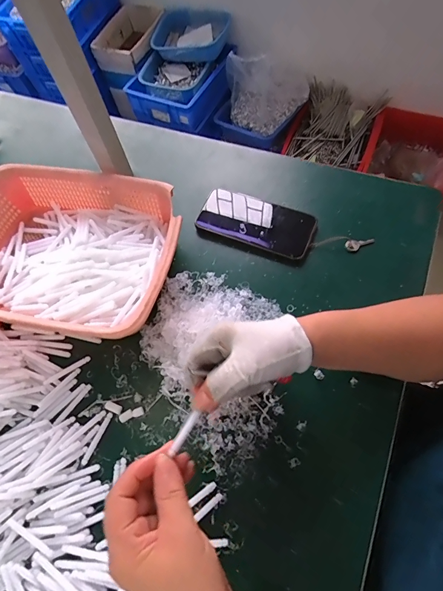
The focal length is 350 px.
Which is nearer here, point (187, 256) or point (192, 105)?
point (187, 256)

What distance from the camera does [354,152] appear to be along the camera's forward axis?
121.3 centimetres

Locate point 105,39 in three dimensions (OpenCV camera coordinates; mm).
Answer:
(-423, -936, 1264)

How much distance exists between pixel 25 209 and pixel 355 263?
47.6 cm

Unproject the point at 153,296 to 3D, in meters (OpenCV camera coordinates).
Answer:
(-0.075, 0.001, 0.381)

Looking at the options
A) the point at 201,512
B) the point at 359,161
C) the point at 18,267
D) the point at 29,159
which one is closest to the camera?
the point at 201,512

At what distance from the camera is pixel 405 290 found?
1.395ft

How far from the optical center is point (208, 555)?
0.251 meters

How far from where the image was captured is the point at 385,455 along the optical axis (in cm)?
35.8

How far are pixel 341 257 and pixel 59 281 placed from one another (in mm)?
363

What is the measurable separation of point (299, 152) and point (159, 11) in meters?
0.742

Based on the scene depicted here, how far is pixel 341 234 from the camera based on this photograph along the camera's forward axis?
46.9 centimetres

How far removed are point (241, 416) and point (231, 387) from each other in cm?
11.0

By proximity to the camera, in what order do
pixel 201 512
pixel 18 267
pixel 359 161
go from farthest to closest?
1. pixel 359 161
2. pixel 18 267
3. pixel 201 512

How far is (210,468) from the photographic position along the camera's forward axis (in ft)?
1.204

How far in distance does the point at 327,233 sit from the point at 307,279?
0.266ft

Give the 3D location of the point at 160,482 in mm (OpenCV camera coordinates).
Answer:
(-49, 149, 274)

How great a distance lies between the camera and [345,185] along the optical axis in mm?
487

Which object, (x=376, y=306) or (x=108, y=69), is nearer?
(x=376, y=306)

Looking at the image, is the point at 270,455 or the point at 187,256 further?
the point at 187,256

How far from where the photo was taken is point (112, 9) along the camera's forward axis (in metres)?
1.298

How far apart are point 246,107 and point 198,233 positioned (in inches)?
39.41

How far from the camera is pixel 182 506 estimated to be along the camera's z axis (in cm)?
26.2
